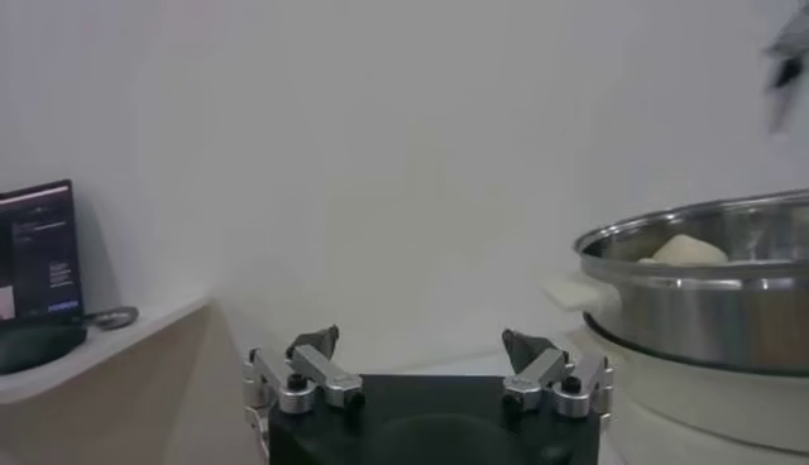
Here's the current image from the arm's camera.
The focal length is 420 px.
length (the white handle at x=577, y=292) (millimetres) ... 70
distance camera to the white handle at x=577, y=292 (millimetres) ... 364
